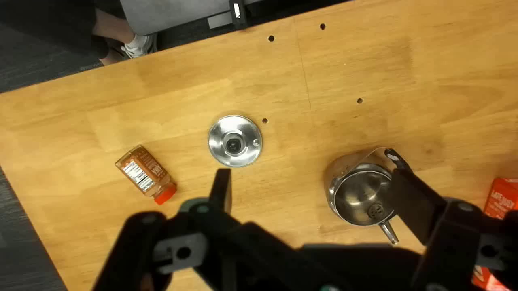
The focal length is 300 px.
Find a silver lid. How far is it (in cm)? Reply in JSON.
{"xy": [234, 133], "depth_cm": 50.5}
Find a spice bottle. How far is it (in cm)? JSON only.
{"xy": [137, 164], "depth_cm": 51.2}
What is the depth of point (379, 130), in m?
0.500
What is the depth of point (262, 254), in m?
0.083
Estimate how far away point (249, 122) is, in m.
0.501
